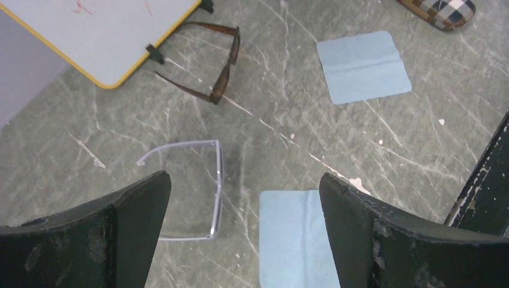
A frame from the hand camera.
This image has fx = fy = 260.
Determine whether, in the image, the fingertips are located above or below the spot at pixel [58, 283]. In the image, the fingertips are above the spot at pixel [58, 283].
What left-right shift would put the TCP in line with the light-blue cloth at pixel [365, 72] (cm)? My estimate is 20.1 centimeters to the right.
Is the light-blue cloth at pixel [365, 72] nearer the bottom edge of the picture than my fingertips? No.
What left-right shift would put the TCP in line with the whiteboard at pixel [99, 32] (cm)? My estimate is 25.5 centimeters to the left.
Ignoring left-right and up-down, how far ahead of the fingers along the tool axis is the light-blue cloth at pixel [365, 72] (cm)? 31.2 centimeters from the fingertips.
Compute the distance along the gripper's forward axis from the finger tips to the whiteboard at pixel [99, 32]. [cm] 33.5 centimeters along the approach axis.
